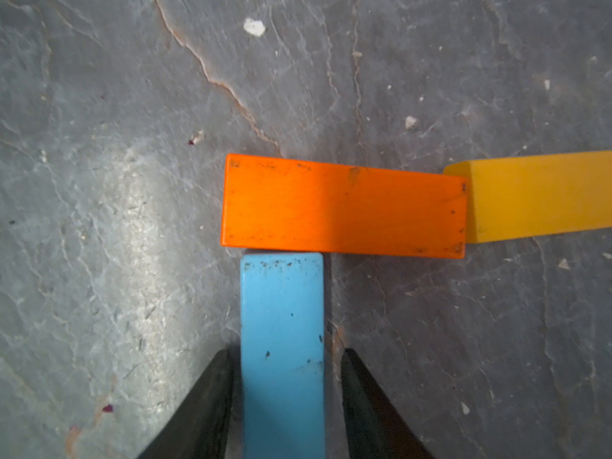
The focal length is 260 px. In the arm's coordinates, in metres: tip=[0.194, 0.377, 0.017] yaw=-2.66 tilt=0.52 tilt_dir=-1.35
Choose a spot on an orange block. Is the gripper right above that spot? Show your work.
Orange block: pixel (344, 206)
Spot straight below the gripper: (288, 371)
Offset right in the picture ~ 0.018 m
Offset up in the picture ~ 0.057 m
Picture right, in the arm's axes = (cos(yaw), sin(yaw)) = (cos(-2.66), sin(-2.66)) = (-0.886, -0.463)
Picture up, in the arm's axes = (-sin(yaw), cos(yaw)) = (0.463, -0.886)
Move = offset right * picture right + offset up * picture up = 0.018 * (-0.886, -0.463) + 0.057 * (0.463, -0.886) = (0.010, -0.059) m
Goal = tip + move = (0.194, 0.377) + (0.010, -0.059) = (0.204, 0.318) m
Length of the move = sqrt(0.010**2 + (-0.059)**2) = 0.060 m
Lined up (within 0.02 m)? 0.060 >= 0.02, so no
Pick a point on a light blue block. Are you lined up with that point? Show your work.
Light blue block: pixel (282, 304)
Spot straight below the gripper: (288, 371)
Offset right in the picture ~ -0.003 m
Offset up in the picture ~ 0.024 m
Picture right, in the arm's axes = (cos(yaw), sin(yaw)) = (cos(-2.66), sin(-2.66)) = (-0.886, -0.463)
Picture up, in the arm's axes = (-sin(yaw), cos(yaw)) = (0.463, -0.886)
Move = offset right * picture right + offset up * picture up = -0.003 * (-0.886, -0.463) + 0.024 * (0.463, -0.886) = (0.014, -0.020) m
Goal = tip + move = (0.194, 0.377) + (0.014, -0.020) = (0.208, 0.357) m
Length of the move = sqrt(0.014**2 + (-0.020)**2) = 0.024 m
Lined up (within 0.02 m)? 0.024 >= 0.02, so no
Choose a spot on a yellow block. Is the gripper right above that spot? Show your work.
Yellow block: pixel (564, 196)
Spot straight below the gripper: (288, 371)
Offset right in the picture ~ 0.109 m
Offset up in the picture ~ 0.062 m
Picture right, in the arm's axes = (cos(yaw), sin(yaw)) = (cos(-2.66), sin(-2.66)) = (-0.886, -0.463)
Picture up, in the arm's axes = (-sin(yaw), cos(yaw)) = (0.463, -0.886)
Move = offset right * picture right + offset up * picture up = 0.109 * (-0.886, -0.463) + 0.062 * (0.463, -0.886) = (-0.068, -0.105) m
Goal = tip + move = (0.194, 0.377) + (-0.068, -0.105) = (0.126, 0.272) m
Length of the move = sqrt((-0.068)**2 + (-0.105)**2) = 0.125 m
Lined up (within 0.02 m)? 0.125 >= 0.02, so no
